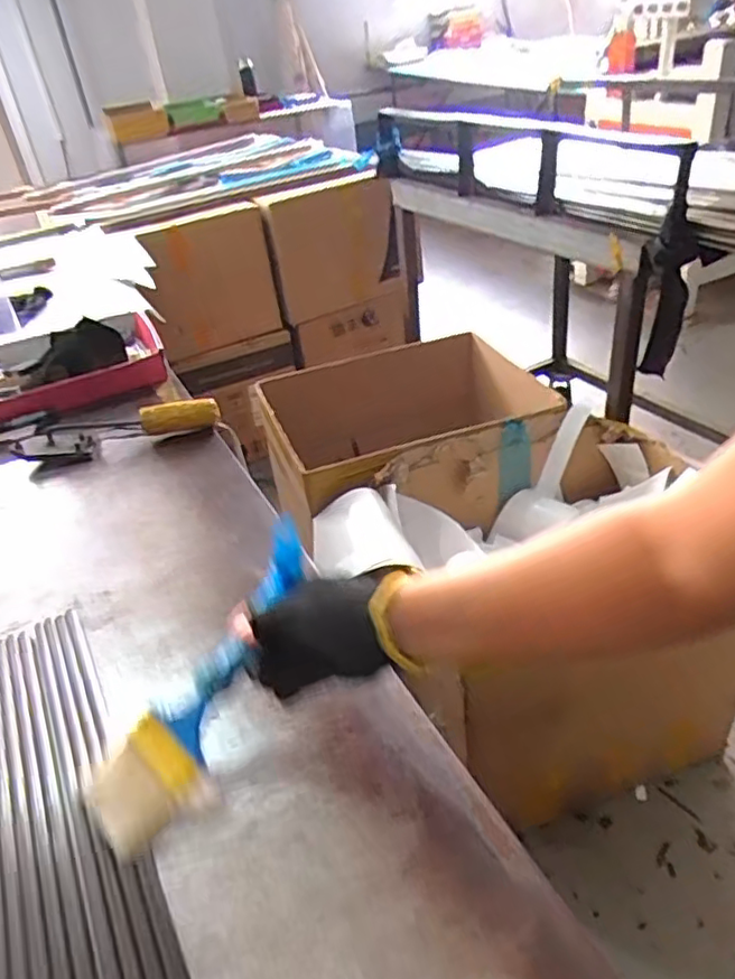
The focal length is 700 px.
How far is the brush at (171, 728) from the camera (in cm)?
50.3
